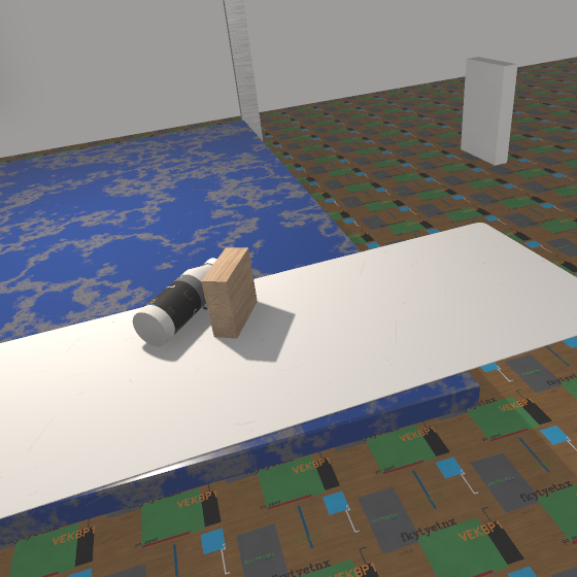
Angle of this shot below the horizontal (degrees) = 31
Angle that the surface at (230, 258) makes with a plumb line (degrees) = 90
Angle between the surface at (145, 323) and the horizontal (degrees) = 90
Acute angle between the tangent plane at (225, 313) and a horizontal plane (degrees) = 90
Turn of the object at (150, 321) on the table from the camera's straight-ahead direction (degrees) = 29
